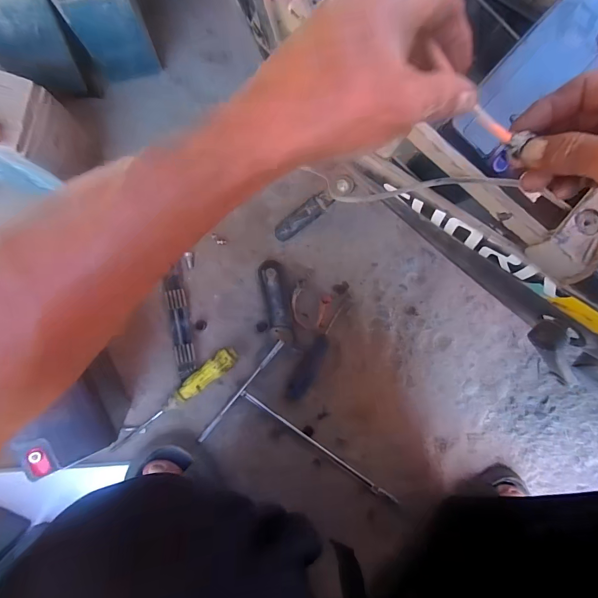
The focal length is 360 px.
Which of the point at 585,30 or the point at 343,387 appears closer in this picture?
the point at 585,30

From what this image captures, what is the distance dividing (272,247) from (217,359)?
0.180m

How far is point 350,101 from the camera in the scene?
15.9cm

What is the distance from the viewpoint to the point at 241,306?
0.535 metres

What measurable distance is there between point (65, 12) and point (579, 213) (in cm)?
55.1

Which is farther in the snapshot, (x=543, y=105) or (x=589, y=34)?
(x=589, y=34)

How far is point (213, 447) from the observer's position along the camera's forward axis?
518mm

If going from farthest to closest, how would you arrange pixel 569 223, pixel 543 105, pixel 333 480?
pixel 333 480 → pixel 569 223 → pixel 543 105

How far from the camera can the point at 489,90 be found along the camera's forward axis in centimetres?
28.8

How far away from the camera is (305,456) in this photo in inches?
20.96

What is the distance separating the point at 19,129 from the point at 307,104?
0.347 meters

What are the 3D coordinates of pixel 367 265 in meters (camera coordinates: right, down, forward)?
(0.110, -0.053, 0.557)

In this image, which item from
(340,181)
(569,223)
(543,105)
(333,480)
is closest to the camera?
(543,105)

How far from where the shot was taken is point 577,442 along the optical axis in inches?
22.81

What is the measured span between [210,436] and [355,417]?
0.211m

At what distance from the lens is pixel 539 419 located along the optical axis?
57.6 cm

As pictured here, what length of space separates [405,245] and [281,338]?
24.7 centimetres

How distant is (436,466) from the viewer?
0.552 meters

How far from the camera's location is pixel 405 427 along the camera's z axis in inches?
21.76

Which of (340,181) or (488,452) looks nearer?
(340,181)

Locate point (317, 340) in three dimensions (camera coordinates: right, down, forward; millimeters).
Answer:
(29, 61, 537)

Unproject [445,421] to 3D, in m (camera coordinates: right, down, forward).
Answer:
(0.234, 0.194, 0.560)

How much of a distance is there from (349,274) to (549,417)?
412mm
